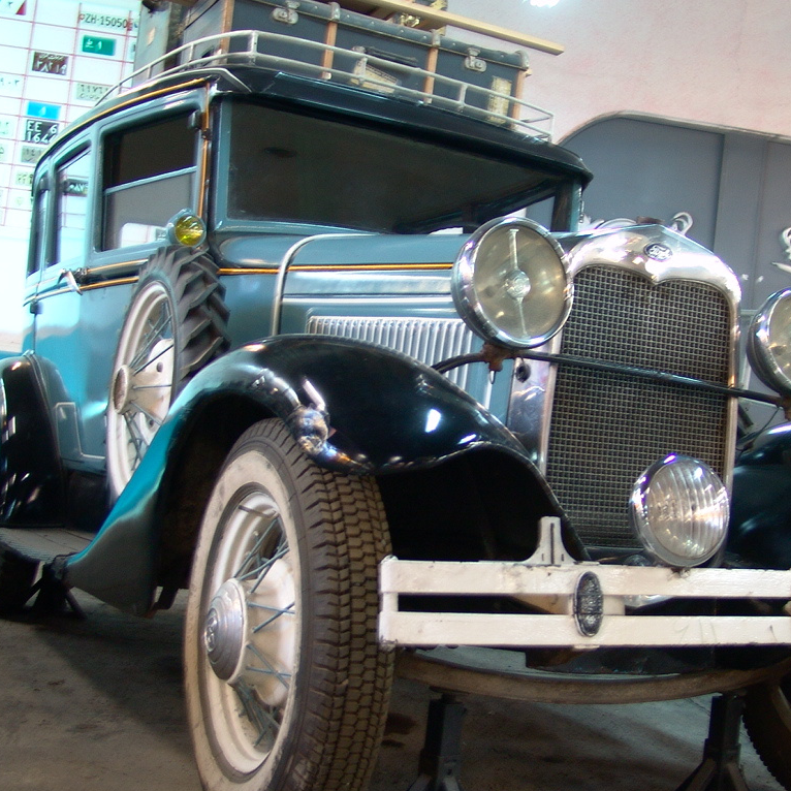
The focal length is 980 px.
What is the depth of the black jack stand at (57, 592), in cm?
352.0
